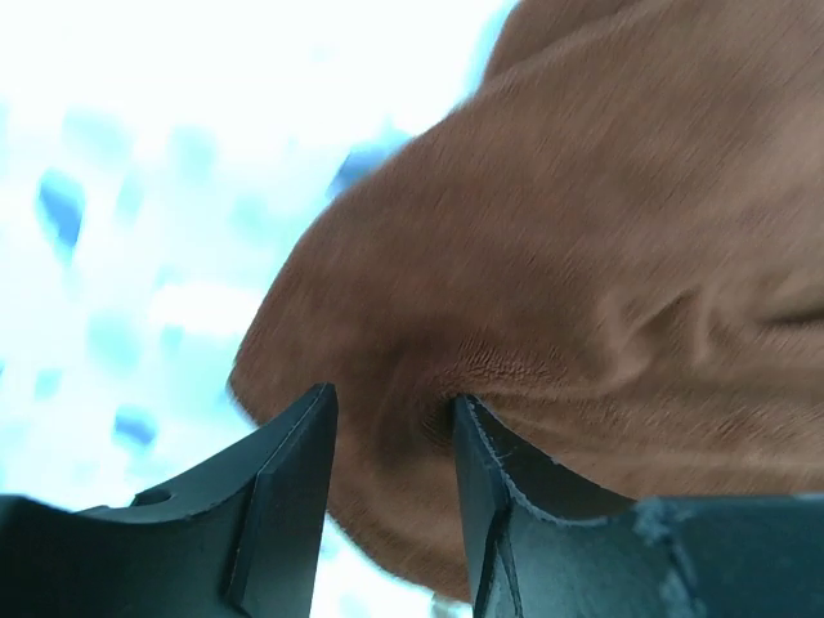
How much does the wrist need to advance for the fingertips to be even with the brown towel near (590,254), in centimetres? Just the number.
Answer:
2.3
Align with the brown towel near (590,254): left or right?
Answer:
right
